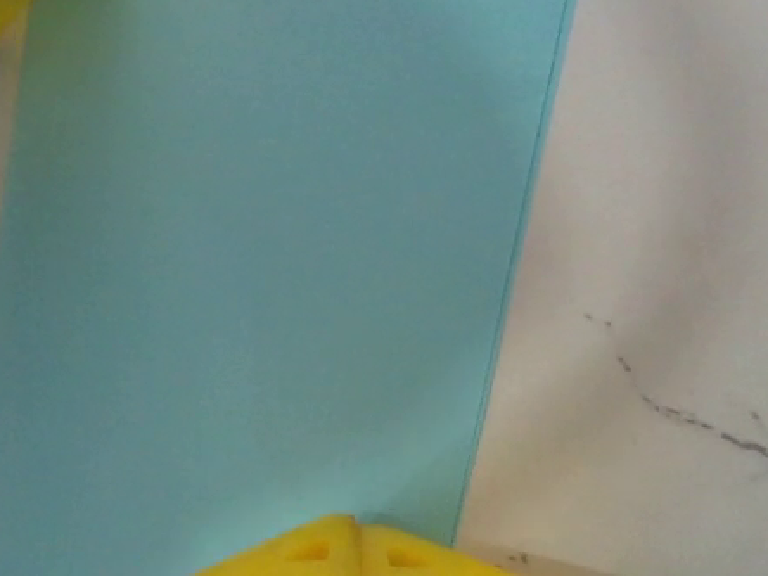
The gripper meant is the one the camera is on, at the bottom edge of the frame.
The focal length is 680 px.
Measured along the approach axis, the fingertips are short of the paper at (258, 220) by 6 mm.
Relative to the jaws, the side-to-side position of the paper is 13 mm left.
